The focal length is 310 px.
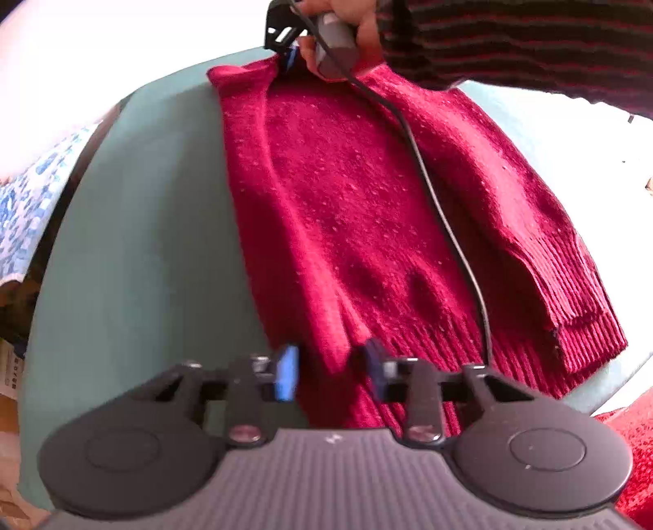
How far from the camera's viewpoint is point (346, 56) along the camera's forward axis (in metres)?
0.208

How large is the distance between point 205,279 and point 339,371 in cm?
12.2

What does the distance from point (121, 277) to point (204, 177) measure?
12.3 cm

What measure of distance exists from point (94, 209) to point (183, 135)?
144mm

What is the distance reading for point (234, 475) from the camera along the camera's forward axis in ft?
0.152

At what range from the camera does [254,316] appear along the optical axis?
18.6 centimetres

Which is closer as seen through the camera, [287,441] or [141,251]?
[287,441]

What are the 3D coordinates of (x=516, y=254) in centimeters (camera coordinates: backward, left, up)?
(-17.0, -11.5, 1.1)

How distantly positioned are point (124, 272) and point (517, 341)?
0.968 feet

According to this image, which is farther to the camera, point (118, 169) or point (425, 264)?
point (118, 169)

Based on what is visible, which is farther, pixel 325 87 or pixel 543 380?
pixel 325 87

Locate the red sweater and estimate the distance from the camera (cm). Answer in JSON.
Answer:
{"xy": [347, 211], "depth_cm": 22.1}

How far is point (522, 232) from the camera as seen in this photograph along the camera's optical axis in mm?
182

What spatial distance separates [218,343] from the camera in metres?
0.177

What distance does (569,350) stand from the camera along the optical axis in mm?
140

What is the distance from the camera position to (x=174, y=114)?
0.362m

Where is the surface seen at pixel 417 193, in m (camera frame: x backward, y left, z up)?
(-0.227, -0.063, 0.060)

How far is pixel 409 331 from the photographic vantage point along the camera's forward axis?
0.551ft
